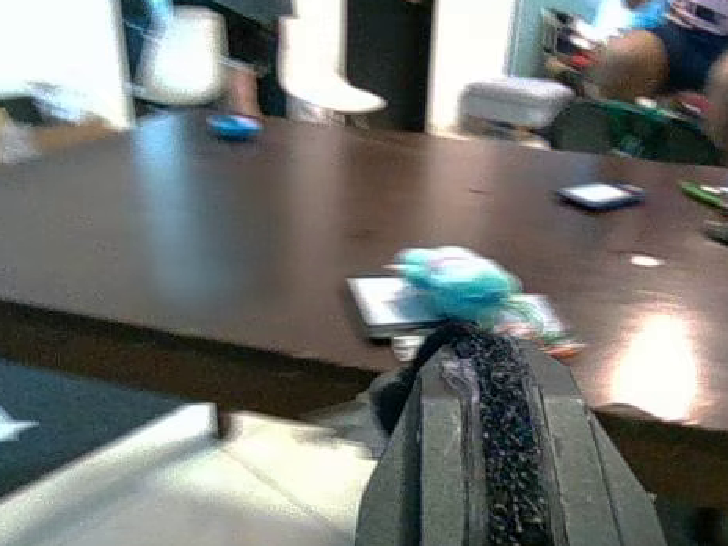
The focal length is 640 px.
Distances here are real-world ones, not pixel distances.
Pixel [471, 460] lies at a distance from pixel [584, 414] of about 18 mm.
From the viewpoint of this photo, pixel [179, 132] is 1005 mm away.
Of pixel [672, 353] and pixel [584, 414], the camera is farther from pixel [672, 353].
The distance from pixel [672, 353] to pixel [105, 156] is 772 mm.
